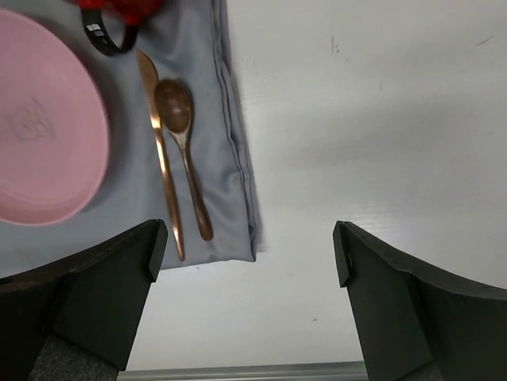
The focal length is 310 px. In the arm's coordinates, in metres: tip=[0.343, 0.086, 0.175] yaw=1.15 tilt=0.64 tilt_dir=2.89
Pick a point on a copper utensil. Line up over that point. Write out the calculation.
Copper utensil: pixel (148, 71)
Going straight down, the gripper lands at: (276, 168)
Offset right in the picture ~ -0.117 m
Offset up in the picture ~ 0.091 m
Picture right, in the arm's axes = (cos(yaw), sin(yaw)) = (cos(1.15), sin(1.15)) = (0.408, 0.913)
Picture up, in the arm's axes = (-sin(yaw), cos(yaw)) = (-0.913, 0.408)
Move = offset right * picture right + offset up * picture up = -0.117 * (0.408, 0.913) + 0.091 * (-0.913, 0.408) = (-0.131, -0.070) m
Target = tip + move = (0.343, 0.086) + (-0.131, -0.070) = (0.212, 0.016) m
Distance to move = sqrt((-0.131)**2 + (-0.070)**2) = 0.149 m
Already lined up (within 0.02 m)? 0.149 >= 0.02, so no
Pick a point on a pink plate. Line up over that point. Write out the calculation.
Pink plate: pixel (53, 119)
Going straight down, the gripper lands at: (276, 168)
Offset right in the picture ~ -0.221 m
Offset up in the picture ~ 0.048 m
Picture right, in the arm's axes = (cos(yaw), sin(yaw)) = (cos(1.15), sin(1.15)) = (0.408, 0.913)
Picture up, in the arm's axes = (-sin(yaw), cos(yaw)) = (-0.913, 0.408)
Move = offset right * picture right + offset up * picture up = -0.221 * (0.408, 0.913) + 0.048 * (-0.913, 0.408) = (-0.134, -0.182) m
Target = tip + move = (0.343, 0.086) + (-0.134, -0.182) = (0.209, -0.096) m
Distance to move = sqrt((-0.134)**2 + (-0.182)**2) = 0.226 m
Already lined up (within 0.02 m)? 0.226 >= 0.02, so no
